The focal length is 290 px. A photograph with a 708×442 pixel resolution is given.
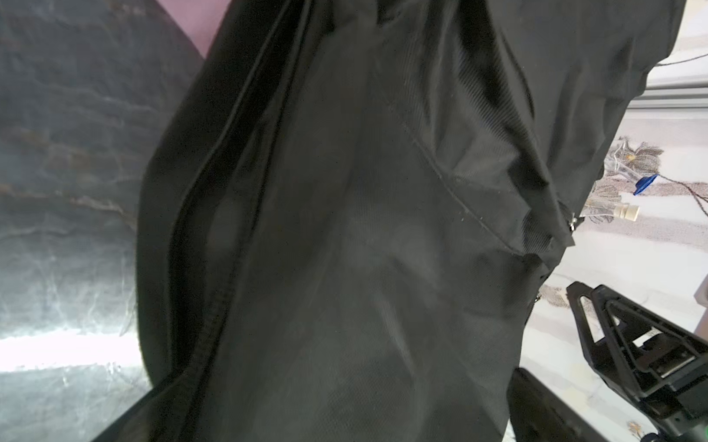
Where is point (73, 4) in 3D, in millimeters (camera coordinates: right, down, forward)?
(-97, -71, 103)

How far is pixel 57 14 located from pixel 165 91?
0.035 m

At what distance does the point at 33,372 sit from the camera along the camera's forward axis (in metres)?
0.118

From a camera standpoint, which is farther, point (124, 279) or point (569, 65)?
point (569, 65)

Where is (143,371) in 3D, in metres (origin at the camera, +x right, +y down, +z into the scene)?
(-0.102, 0.069, 0.145)

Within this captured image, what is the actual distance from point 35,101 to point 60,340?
0.087 meters

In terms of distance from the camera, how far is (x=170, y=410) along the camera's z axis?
0.269 ft

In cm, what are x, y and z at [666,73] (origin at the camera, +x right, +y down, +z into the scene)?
(59.6, -26.4, 53.6)

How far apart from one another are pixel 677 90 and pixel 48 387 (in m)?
0.916

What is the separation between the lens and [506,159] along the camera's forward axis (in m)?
0.165

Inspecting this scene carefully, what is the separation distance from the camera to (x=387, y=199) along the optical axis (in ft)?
0.438

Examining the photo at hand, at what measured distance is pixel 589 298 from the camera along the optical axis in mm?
258

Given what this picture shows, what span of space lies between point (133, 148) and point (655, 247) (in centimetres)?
80.3

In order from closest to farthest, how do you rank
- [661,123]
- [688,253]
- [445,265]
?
[445,265] < [688,253] < [661,123]

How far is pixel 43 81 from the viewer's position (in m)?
0.102

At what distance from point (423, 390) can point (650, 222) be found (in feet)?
2.201

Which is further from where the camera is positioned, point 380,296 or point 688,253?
point 688,253

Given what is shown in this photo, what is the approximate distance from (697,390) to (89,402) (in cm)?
38.7

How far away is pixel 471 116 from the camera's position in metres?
0.137

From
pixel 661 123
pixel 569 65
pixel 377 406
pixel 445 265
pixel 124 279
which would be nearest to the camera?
pixel 124 279

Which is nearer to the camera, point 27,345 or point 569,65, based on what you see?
point 27,345

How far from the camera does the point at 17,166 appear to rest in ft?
0.338

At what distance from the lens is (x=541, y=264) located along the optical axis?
255 millimetres
